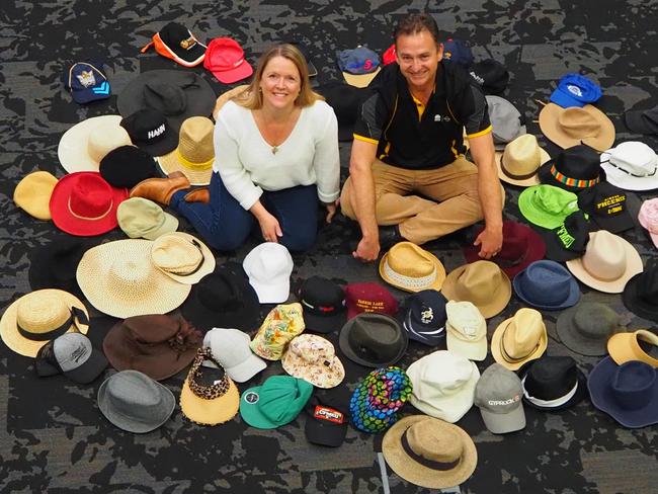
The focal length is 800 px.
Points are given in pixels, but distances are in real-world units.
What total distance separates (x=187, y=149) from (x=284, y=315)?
1.03 m

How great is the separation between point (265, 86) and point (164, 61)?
1504 millimetres

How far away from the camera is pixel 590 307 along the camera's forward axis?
3.26 meters

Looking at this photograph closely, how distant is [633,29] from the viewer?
4664 mm

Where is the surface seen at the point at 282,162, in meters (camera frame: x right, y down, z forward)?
(-0.19, -0.35, 3.28)

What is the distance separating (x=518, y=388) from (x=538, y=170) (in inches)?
50.0

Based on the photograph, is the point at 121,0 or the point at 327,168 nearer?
the point at 327,168

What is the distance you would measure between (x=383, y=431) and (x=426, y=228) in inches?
37.4

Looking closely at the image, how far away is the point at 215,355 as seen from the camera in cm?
309

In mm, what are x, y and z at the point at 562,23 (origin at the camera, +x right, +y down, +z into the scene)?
(1366, -1307, 4668)

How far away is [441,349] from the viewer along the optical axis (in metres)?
3.25

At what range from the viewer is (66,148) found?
12.6ft

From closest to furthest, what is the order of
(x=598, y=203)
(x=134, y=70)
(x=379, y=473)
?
(x=379, y=473)
(x=598, y=203)
(x=134, y=70)

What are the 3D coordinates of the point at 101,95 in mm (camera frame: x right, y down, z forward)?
(-1159, -772, 4066)

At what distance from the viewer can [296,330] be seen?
124 inches

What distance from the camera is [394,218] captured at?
351 cm

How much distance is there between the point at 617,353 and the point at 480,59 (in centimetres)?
195

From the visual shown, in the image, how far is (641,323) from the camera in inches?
132

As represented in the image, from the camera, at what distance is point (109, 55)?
433 centimetres

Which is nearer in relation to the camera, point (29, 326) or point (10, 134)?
point (29, 326)

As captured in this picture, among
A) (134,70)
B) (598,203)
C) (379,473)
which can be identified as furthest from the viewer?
(134,70)

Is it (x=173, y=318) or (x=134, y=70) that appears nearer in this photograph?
(x=173, y=318)

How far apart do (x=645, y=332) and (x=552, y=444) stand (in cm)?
59
